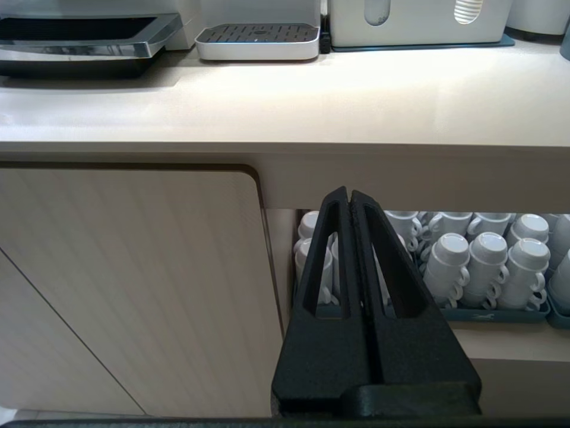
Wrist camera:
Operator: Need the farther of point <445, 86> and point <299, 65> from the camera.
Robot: Point <299, 65> is further.
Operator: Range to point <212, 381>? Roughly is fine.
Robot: Its depth is about 88 centimetres.
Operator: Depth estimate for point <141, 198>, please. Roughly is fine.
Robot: Roughly 50 centimetres from the viewpoint.
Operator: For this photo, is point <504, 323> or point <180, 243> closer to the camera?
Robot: It's point <180, 243>.
